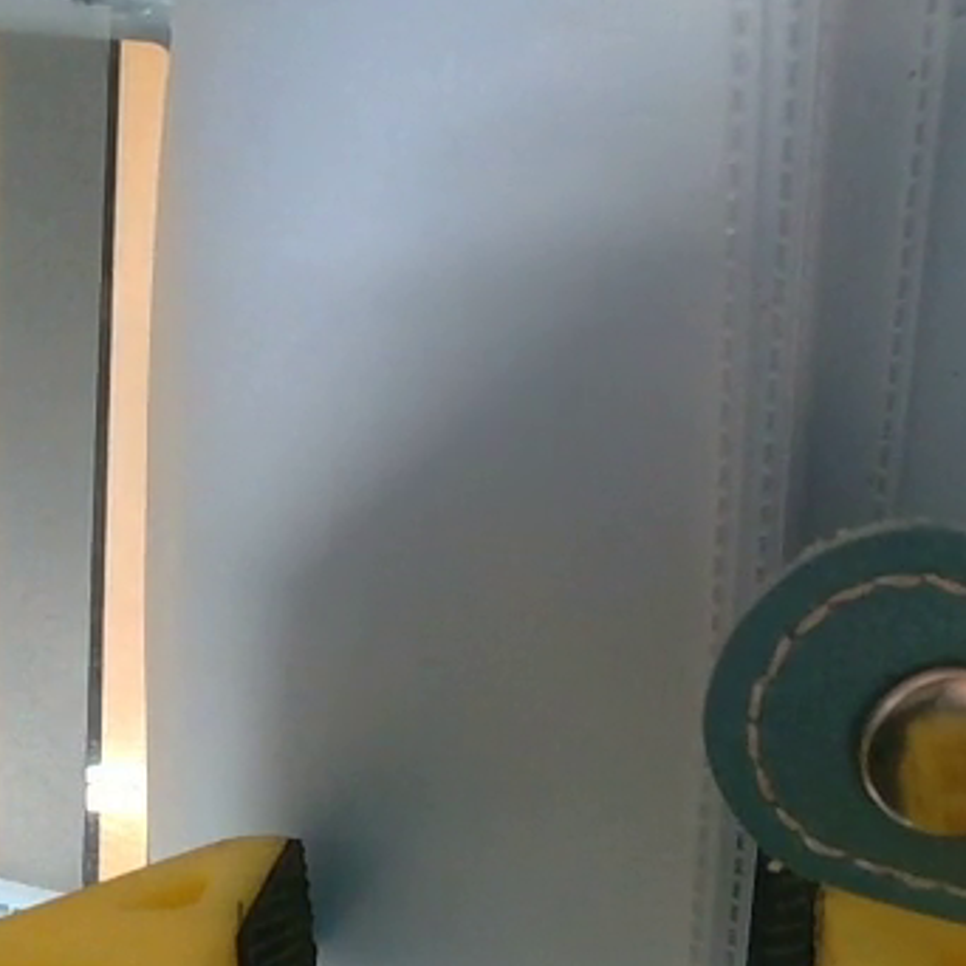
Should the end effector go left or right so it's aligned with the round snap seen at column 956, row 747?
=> Easy: right.
